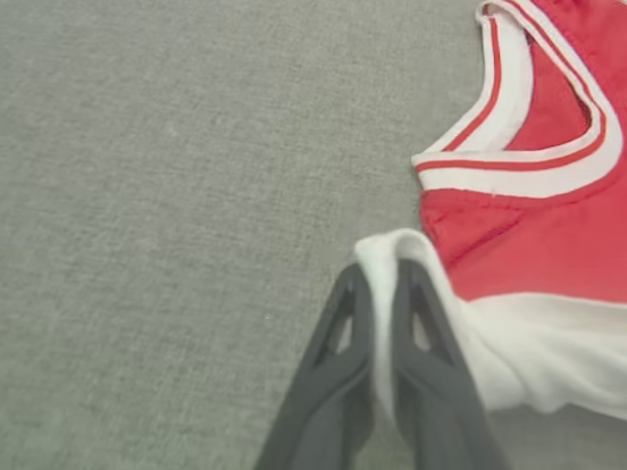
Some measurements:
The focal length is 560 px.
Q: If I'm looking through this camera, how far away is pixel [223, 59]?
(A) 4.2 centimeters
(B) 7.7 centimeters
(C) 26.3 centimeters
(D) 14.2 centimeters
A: C
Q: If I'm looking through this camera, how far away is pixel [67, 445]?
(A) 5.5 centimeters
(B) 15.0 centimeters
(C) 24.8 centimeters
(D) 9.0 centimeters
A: B
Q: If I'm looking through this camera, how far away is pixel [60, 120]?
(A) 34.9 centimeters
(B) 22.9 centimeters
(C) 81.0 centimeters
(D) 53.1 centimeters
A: B
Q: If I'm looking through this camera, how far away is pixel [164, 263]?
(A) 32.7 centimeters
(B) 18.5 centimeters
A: B
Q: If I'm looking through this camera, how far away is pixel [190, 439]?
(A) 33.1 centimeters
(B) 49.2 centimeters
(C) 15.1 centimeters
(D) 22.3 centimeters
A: C
